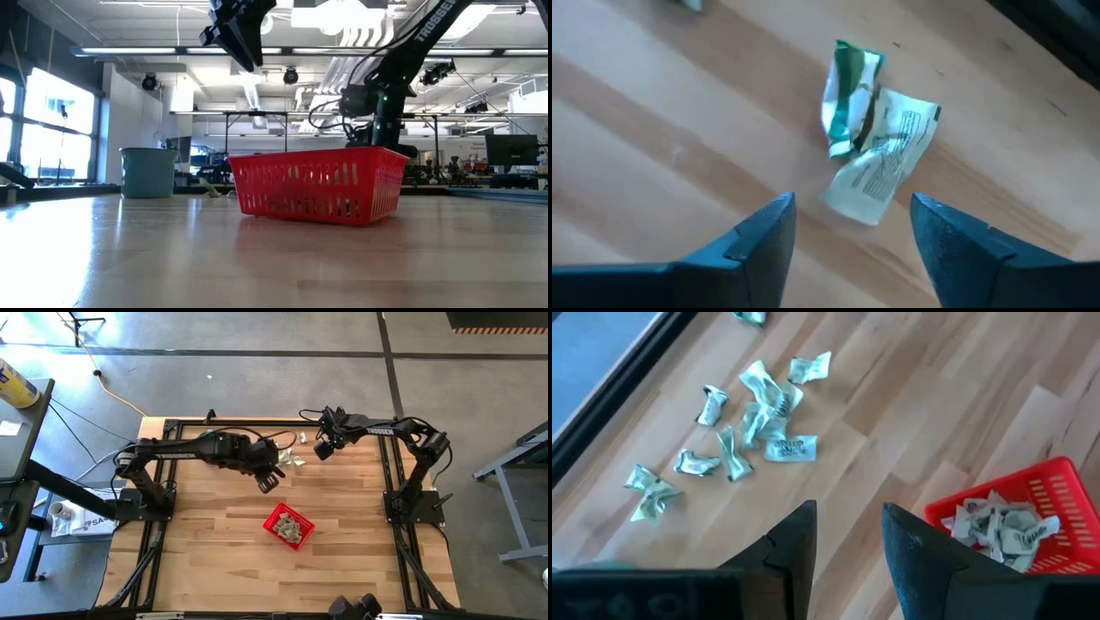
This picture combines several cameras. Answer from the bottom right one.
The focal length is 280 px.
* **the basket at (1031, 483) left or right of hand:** right
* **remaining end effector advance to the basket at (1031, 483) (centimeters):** 18.6
